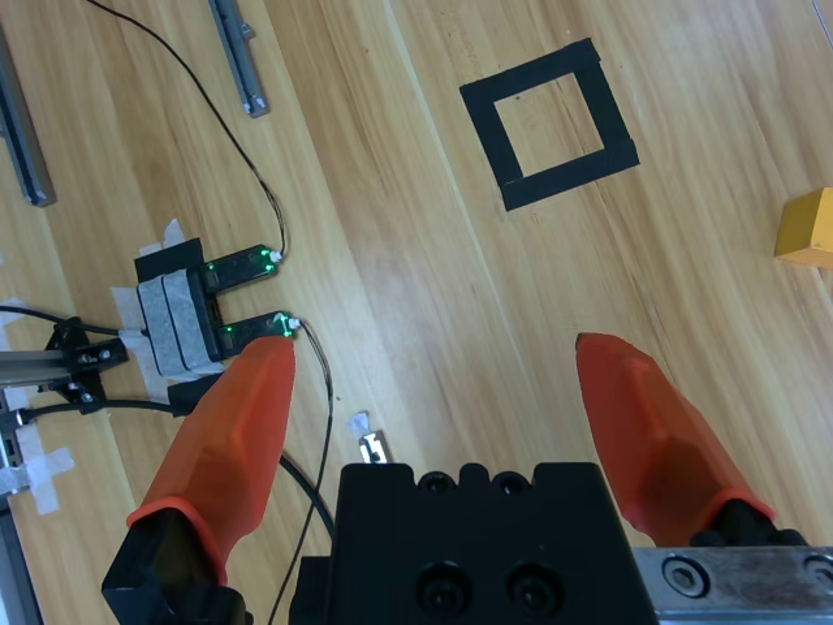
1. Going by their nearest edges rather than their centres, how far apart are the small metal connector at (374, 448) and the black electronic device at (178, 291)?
0.08 metres.
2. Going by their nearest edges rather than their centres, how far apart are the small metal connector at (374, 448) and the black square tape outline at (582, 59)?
0.18 metres.
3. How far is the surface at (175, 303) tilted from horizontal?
1°.
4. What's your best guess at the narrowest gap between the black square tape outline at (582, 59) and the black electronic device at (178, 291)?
0.17 metres.
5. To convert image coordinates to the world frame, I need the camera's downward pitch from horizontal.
84°.
